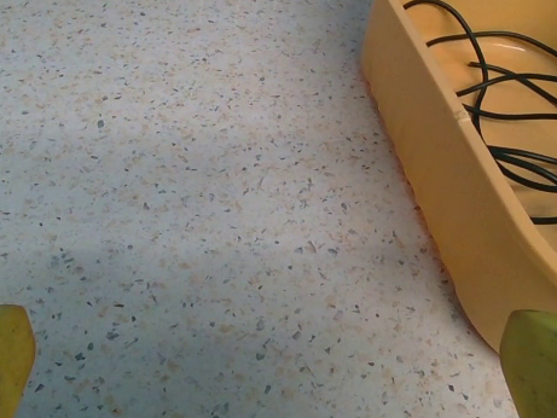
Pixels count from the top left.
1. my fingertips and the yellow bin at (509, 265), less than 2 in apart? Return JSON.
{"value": false}
